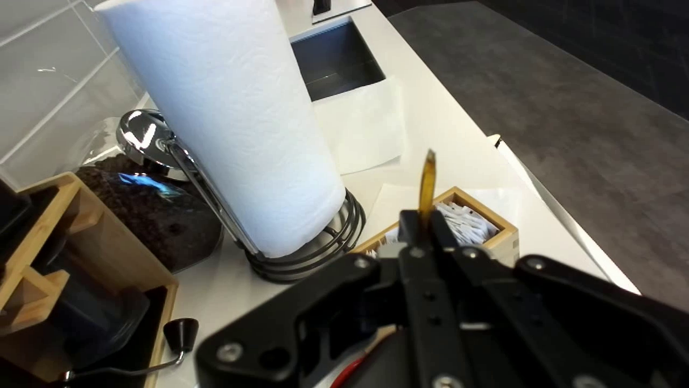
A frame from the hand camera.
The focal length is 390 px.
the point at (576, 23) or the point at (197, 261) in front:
The point at (197, 261).
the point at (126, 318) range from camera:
48.1cm.
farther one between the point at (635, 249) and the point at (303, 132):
The point at (635, 249).
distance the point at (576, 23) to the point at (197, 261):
295.3cm.
